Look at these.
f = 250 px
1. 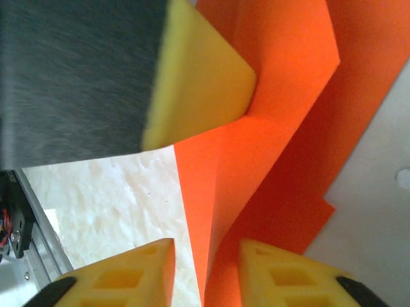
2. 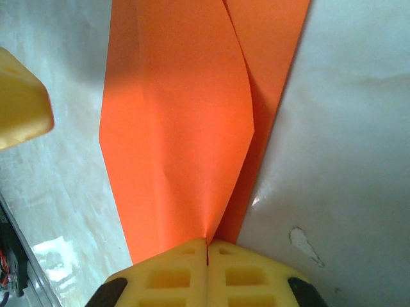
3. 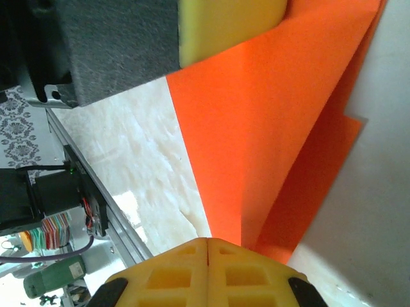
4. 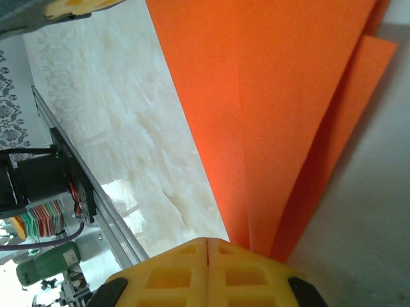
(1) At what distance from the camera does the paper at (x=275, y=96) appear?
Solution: 69 mm
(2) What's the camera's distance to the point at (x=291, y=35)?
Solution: 61 mm
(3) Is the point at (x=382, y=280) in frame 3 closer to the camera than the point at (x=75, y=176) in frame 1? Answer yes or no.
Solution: yes
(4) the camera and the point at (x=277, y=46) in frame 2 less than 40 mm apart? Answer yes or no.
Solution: no
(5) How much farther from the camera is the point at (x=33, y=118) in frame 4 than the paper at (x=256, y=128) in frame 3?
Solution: 511 mm
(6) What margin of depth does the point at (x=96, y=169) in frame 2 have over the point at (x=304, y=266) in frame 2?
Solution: 78 mm
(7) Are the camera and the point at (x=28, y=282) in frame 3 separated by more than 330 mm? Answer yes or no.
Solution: yes
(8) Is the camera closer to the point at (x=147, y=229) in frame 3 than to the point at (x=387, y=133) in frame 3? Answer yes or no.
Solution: no
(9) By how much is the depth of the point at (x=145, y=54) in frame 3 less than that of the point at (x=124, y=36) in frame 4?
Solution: 70 mm
